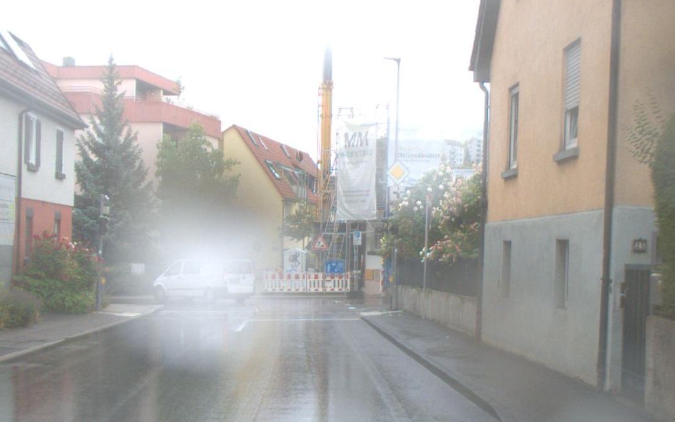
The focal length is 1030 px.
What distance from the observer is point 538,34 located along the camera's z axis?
1617cm

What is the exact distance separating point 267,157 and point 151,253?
21272 millimetres

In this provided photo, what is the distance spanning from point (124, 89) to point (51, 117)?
2936 centimetres

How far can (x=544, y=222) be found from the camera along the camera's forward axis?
15103 mm

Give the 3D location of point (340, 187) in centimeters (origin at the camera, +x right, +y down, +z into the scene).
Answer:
(18, -109, 5189)

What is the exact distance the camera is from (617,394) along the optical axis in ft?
37.7

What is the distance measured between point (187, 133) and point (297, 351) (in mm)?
21407

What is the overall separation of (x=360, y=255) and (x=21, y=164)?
22.5 meters

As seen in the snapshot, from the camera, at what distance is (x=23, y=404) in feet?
102

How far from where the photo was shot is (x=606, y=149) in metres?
12.3

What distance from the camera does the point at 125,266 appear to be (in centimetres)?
5293

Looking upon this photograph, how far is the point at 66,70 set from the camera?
64409 mm

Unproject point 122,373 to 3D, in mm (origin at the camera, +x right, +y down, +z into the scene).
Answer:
(-11307, 8144, 53555)

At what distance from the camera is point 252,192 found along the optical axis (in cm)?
7720

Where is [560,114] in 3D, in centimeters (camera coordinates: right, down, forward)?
(313, -129, 1450)

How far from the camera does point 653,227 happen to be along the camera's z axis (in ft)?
38.2

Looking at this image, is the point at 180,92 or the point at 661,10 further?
the point at 180,92

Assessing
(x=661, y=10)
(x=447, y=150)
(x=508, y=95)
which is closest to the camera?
(x=661, y=10)

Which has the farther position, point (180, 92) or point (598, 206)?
point (180, 92)

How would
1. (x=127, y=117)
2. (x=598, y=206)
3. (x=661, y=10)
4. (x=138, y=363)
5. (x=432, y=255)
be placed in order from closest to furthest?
(x=661, y=10)
(x=598, y=206)
(x=432, y=255)
(x=138, y=363)
(x=127, y=117)

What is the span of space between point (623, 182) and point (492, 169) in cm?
772

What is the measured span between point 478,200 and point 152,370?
34.6 m

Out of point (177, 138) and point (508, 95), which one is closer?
point (508, 95)
